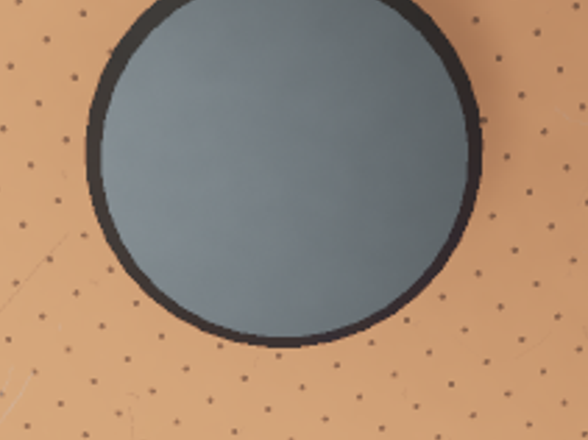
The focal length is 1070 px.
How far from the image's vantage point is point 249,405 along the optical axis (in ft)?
0.903

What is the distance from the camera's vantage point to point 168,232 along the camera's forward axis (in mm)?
228

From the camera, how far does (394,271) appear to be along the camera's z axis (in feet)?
0.760

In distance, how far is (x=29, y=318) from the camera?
0.877 feet
